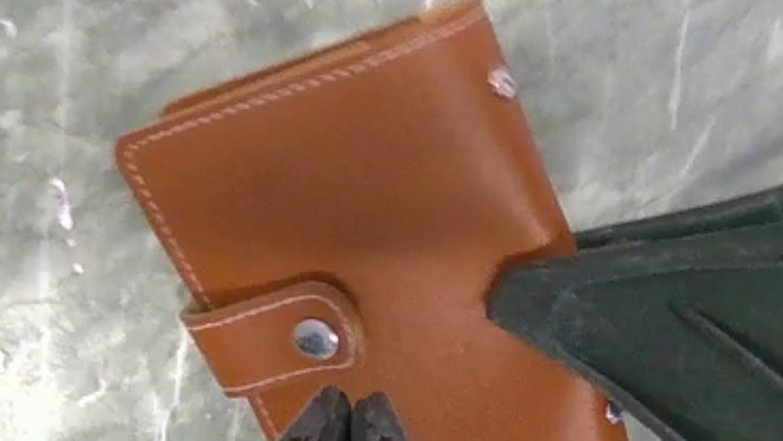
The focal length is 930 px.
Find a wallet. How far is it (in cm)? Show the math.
Location: (336, 180)
Edges: (208, 361), (566, 227)
Size in the image = sqrt((566 - 208)^2 + (361 - 227)^2) = 382 px
Physical size ≈ 7.8 cm
Distance from the camera = focal length * physical size / size in the image = 930 * 7.8 / 382 = 19.0 cm
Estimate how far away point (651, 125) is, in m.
0.246
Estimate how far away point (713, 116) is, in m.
0.254
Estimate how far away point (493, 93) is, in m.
0.170
